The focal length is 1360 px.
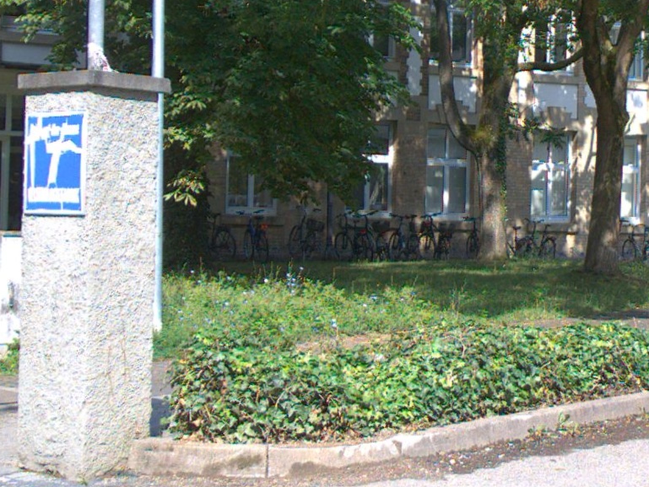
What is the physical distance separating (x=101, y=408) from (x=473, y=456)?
6.57ft

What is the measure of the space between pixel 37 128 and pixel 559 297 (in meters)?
16.2

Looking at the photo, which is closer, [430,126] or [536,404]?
[536,404]

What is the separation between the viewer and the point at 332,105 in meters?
19.1

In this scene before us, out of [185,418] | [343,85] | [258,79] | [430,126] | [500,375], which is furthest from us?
[430,126]

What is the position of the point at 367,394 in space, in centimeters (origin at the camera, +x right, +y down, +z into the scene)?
(25, 81, 771)

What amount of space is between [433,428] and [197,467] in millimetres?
1362

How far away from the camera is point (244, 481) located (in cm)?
693

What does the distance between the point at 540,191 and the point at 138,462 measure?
95.5 ft

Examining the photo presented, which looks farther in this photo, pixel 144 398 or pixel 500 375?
pixel 500 375

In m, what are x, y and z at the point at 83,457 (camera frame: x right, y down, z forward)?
(-1.26, 1.07, 7.43)

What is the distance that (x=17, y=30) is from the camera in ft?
100

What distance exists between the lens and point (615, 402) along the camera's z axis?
9034 mm

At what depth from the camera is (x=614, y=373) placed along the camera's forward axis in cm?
946

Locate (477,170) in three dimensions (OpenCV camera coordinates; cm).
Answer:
(385, -174, 3414)

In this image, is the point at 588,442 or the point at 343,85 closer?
the point at 588,442

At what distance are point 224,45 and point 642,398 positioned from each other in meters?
10.1

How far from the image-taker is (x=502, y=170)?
27925mm

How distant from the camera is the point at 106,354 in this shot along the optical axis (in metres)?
7.32

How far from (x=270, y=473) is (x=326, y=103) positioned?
12.4 m

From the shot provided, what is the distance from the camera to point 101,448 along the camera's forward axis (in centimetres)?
736

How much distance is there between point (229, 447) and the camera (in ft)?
23.8

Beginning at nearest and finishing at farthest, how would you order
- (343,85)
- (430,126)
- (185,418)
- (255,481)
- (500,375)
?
(255,481)
(185,418)
(500,375)
(343,85)
(430,126)
